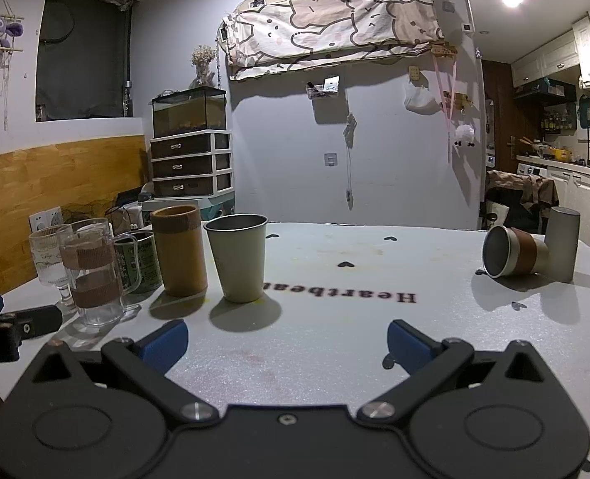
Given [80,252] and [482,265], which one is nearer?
[80,252]

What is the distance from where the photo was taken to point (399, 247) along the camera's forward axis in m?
0.546

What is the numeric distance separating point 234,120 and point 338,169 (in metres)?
0.515

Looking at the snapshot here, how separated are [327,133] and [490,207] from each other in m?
0.770

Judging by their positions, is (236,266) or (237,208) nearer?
(236,266)

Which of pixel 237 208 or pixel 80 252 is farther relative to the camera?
pixel 237 208

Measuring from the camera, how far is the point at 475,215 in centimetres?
112.3

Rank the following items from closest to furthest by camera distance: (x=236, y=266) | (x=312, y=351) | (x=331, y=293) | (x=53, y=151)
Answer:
(x=312, y=351) < (x=236, y=266) < (x=331, y=293) < (x=53, y=151)

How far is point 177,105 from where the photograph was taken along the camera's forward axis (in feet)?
3.825

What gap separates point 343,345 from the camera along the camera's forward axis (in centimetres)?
28.7

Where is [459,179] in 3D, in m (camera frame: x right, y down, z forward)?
(0.663, -0.245, 1.104)

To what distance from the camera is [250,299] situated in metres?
0.383

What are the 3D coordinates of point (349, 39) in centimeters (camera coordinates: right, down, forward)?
(21.7, -79.3, 102.7)

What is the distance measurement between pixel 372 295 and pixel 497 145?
3190 millimetres

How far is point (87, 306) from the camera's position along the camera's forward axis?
0.307m

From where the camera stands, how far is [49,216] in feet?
3.075

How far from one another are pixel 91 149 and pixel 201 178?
56.7 cm

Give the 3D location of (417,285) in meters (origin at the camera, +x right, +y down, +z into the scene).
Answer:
(0.168, 0.063, 0.398)

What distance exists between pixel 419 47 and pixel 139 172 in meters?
1.436

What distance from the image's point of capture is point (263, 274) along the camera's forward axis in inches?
15.32

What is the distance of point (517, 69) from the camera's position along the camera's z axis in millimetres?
2154

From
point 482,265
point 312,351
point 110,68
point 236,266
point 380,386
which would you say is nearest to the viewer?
point 380,386

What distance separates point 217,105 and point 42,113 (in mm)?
785
